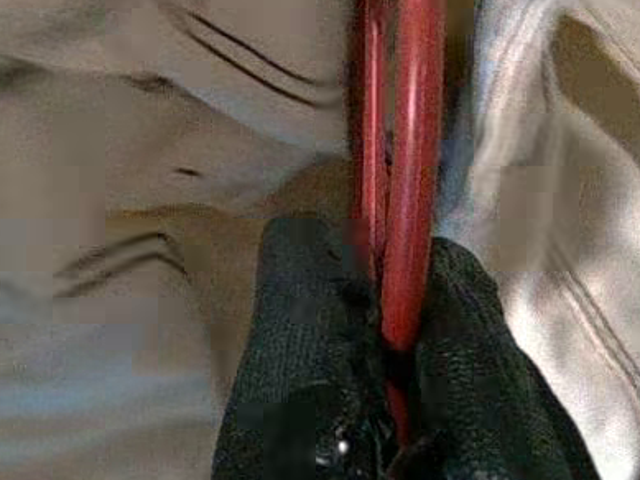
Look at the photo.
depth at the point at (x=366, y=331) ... 6.8 cm
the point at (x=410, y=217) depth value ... 6.2 cm
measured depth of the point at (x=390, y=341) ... 7.1 cm
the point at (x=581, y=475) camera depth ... 6.3 cm
